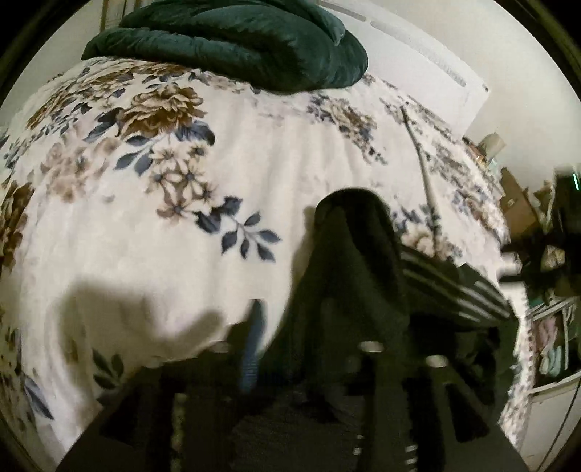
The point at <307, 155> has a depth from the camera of 27.9 cm.
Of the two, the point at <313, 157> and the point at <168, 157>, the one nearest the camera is the point at <168, 157>.
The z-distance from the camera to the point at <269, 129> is 28.1 cm.
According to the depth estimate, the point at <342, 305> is 16.2 cm from the camera.
